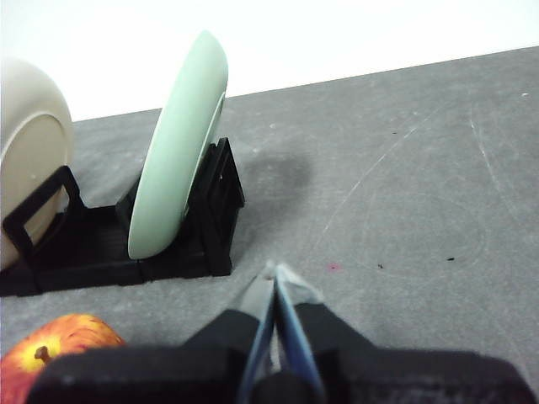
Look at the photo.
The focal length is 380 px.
### With a tolerance of 4 cm, is the gripper pointed at the plate at (189,115)?
no

### how much to nudge the hand left or right for the apple
In centimeters, please.
left: 11.3 cm

### Tool tip moves 8 cm along its heading. Still short of the apple afterwards?
no

### vertical gripper-frame offset to the apple, in centimeters?
down: 7.3 cm

### Approach-axis distance from fingertips to the plate at (189,115), please. In centimeters, please.
13.4 cm

